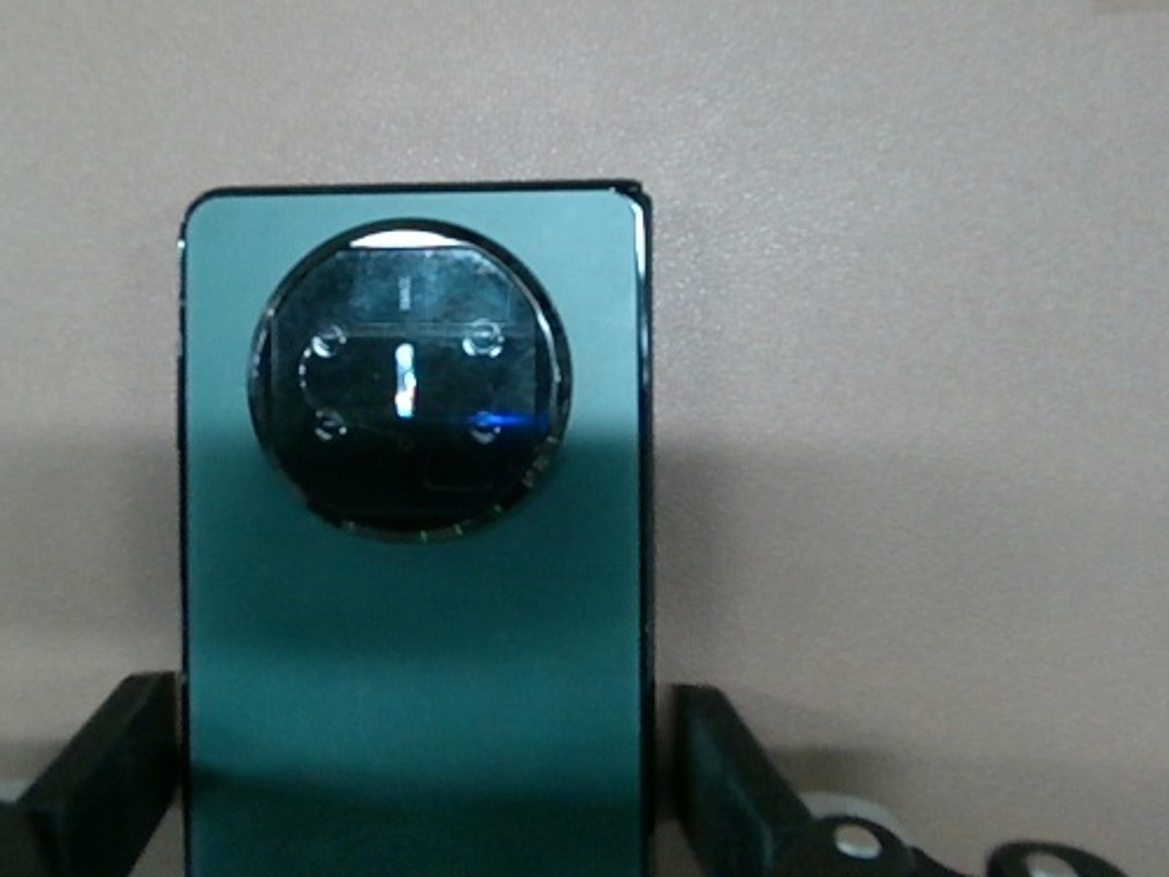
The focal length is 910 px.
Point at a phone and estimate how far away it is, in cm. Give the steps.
Position in the image: (414, 363)
Edges: (185, 547), (648, 547)
Size in pixels = 648 − 185 = 463 px
Real size ≈ 6.5 cm
Distance = focal length × real size ÷ size in pixels = 910 × 6.5 ÷ 463 = 12.8 cm
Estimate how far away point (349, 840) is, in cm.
12.7
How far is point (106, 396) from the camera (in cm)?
14.4
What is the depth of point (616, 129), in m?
0.14
